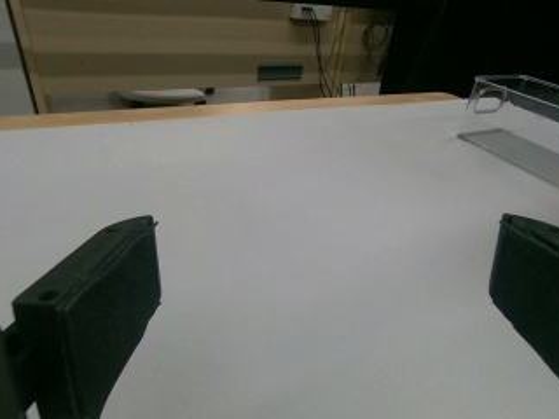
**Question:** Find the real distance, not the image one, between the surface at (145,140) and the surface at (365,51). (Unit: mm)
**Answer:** 1572 mm.

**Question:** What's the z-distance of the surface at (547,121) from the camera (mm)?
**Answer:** 399 mm.

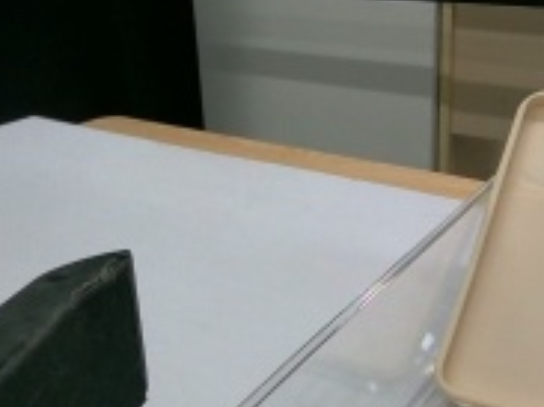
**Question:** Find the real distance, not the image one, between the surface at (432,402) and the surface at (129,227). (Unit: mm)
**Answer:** 269 mm.

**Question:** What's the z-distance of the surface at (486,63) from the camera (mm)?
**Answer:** 1475 mm.

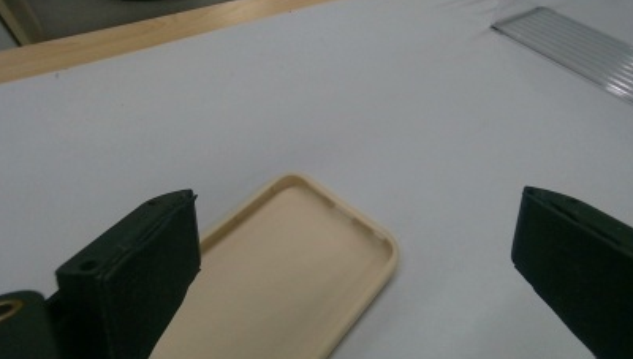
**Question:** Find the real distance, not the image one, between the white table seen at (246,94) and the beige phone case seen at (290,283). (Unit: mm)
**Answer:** 154 mm.

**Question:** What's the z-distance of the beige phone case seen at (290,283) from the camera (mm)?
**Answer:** 164 mm.

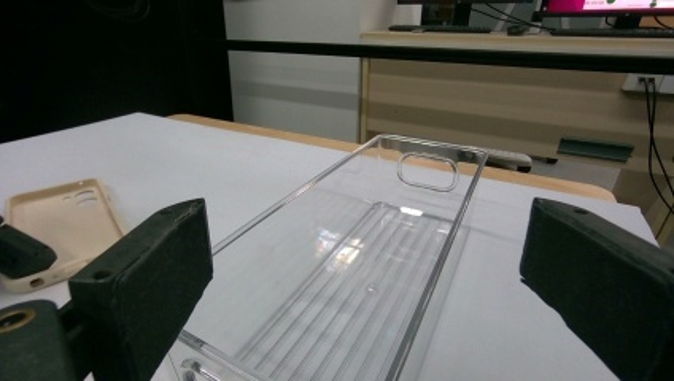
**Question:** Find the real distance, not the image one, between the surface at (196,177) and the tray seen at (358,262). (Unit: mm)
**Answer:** 248 mm.

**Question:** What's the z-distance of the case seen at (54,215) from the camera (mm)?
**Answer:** 329 mm.

